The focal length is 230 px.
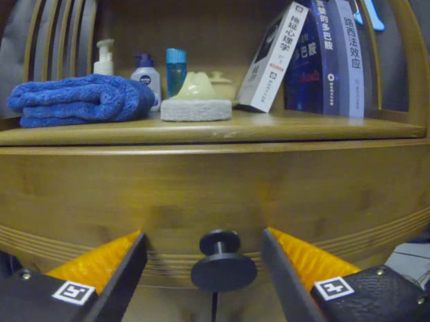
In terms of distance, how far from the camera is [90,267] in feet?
0.306

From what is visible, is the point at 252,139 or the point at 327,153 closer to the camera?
the point at 327,153

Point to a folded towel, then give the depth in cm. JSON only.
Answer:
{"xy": [78, 101], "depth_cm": 20.4}

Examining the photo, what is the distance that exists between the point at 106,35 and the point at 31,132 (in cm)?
43.1

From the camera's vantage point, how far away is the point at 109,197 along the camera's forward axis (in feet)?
0.468

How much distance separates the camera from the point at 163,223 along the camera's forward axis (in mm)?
150

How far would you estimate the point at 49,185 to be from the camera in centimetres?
13.7

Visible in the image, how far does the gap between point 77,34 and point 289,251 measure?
0.528 meters

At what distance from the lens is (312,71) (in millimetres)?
352

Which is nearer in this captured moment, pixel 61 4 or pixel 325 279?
pixel 325 279

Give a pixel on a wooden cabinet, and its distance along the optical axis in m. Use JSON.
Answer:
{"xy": [199, 196], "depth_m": 0.147}

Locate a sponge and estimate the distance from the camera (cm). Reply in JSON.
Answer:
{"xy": [195, 108], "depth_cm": 20.2}

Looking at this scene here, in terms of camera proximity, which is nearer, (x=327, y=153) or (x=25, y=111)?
(x=327, y=153)

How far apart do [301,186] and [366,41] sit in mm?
327

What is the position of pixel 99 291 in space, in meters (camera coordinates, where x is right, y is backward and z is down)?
(-0.050, -0.075, 0.068)

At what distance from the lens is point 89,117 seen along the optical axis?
0.214 m

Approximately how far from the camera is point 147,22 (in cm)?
43.6

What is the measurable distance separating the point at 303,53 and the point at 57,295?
0.488m

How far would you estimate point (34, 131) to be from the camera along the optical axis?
6.69 inches

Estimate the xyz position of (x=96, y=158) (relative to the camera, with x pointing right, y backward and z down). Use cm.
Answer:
(-7.8, -13.5, -0.1)
